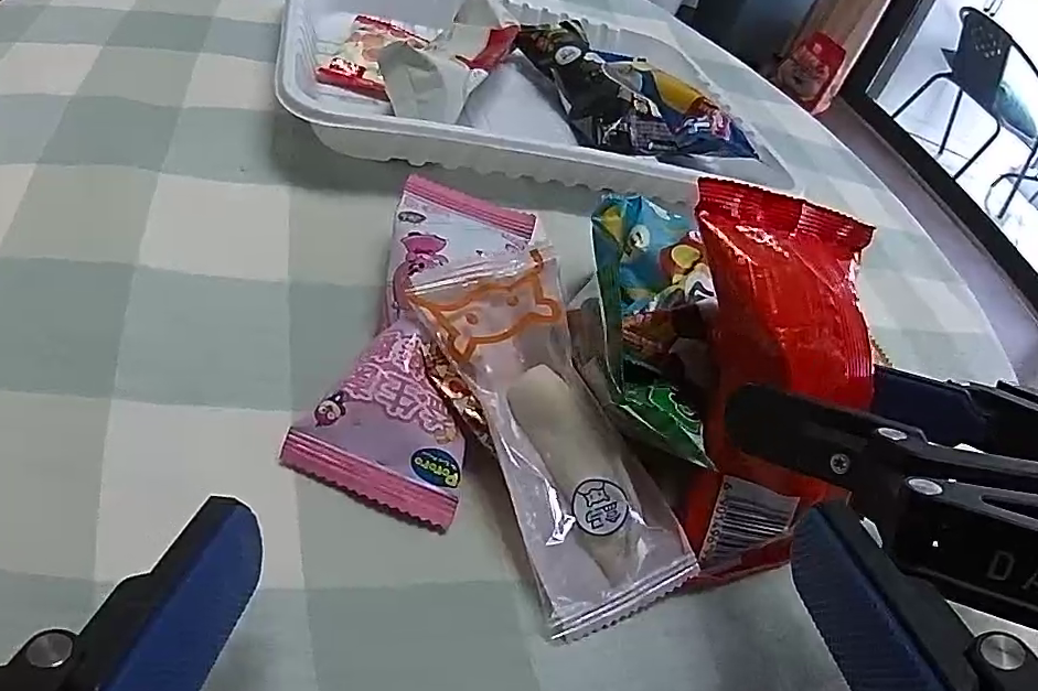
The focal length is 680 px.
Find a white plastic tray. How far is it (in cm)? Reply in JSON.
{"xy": [371, 125], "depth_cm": 25.5}
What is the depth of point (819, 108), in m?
2.233
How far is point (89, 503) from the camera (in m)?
0.146
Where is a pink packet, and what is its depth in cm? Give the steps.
Pixel: (383, 438)
Endpoints: (361, 496), (426, 341)
Size in pixels = √((426 − 361)² + (496 − 341)²) = 168 px
True size ≈ 4.8 cm
Distance = focal length × true size ÷ size in pixels = 680 × 4.8 ÷ 168 = 19.4 cm
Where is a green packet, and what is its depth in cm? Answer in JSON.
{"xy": [641, 402], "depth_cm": 18.5}
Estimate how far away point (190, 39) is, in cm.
32.0
